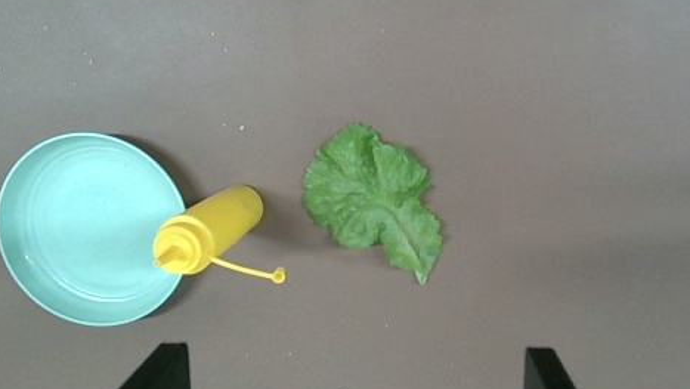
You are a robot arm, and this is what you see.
Input: If the yellow squeeze bottle at (191, 241) and the leaf at (364, 182) swapped places, would the yellow squeeze bottle at (191, 241) end up farther right in the picture?
(A) yes
(B) no
Output: A
Input: Which image half, right or left, should the arm drop a lid in so it shares a side with the yellow squeeze bottle at (191, 241)?
(A) left
(B) right
Output: A
